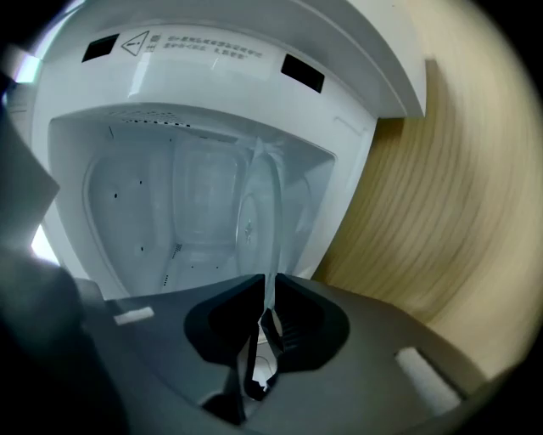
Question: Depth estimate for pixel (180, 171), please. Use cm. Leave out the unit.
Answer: 24.1

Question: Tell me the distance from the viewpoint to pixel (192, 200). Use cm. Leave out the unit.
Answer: 27.4

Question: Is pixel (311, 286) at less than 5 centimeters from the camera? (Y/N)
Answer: N.

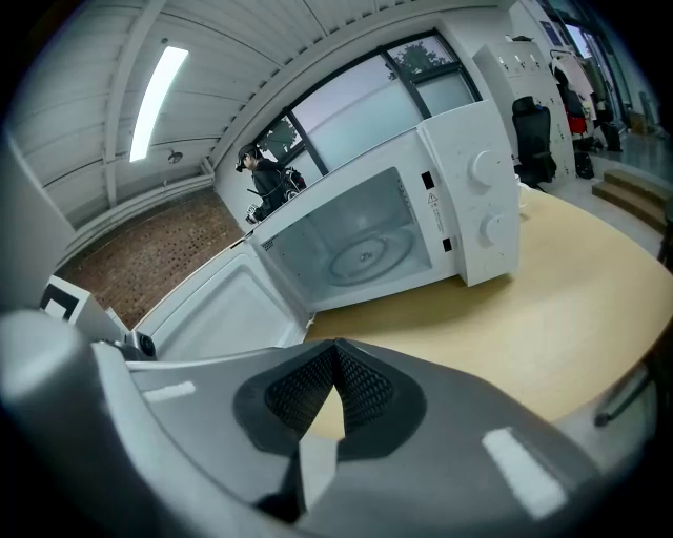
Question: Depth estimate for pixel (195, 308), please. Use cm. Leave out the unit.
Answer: 18.4

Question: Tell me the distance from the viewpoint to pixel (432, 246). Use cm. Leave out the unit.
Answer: 22.8

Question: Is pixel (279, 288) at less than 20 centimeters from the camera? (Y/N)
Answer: N.

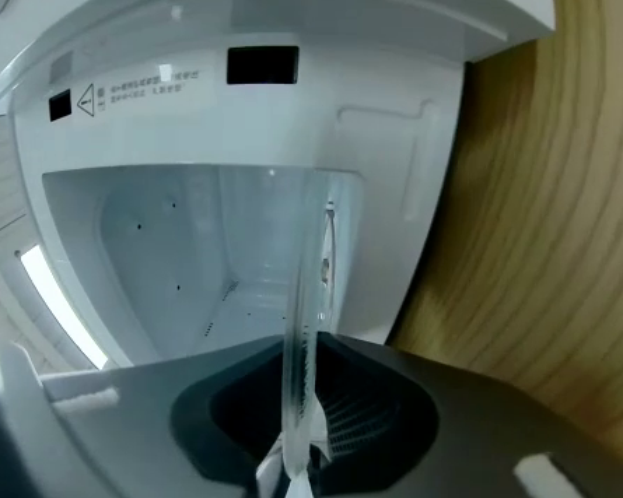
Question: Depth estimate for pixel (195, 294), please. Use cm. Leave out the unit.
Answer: 28.7

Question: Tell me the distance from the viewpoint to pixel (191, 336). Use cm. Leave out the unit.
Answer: 26.1

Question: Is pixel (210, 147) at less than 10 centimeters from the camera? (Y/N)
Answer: Y.

